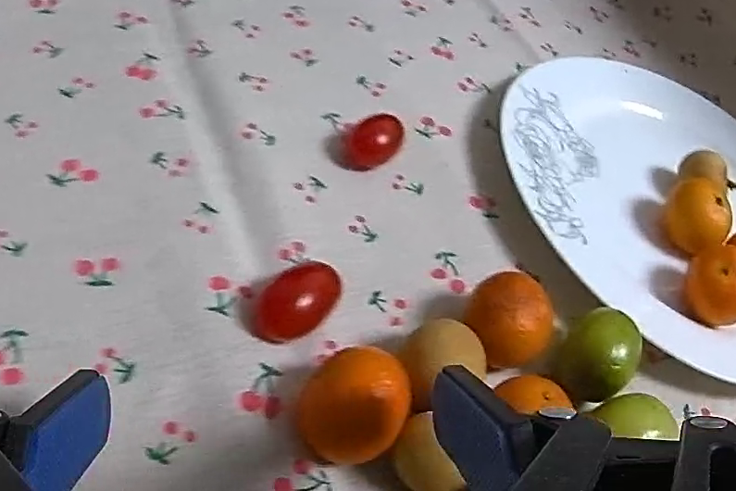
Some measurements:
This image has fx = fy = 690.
Can you estimate how wide the small orange @ <355, 399> actually is?

~0.034 metres.

Distance of the cherry tomato @ <303, 295> relative to the small orange @ <355, 399>?

~0.042 metres.

Would the cherry tomato @ <303, 295> go between two walls 0.03 metres apart?

Yep.

how long the cherry tomato @ <303, 295> is?

~0.031 metres.

